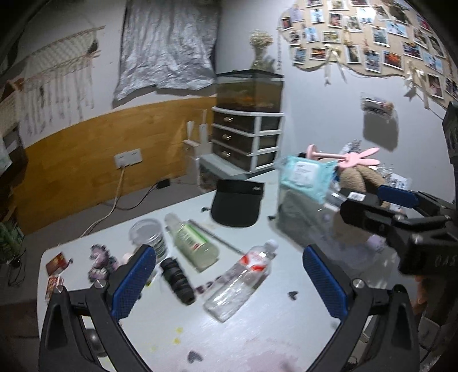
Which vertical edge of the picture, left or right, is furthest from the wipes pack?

Left.

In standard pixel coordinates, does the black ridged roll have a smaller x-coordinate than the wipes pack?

Yes.

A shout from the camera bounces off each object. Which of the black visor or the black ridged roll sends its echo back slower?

The black visor.

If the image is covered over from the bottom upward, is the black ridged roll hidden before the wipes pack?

Yes.

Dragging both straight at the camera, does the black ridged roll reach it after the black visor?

No.

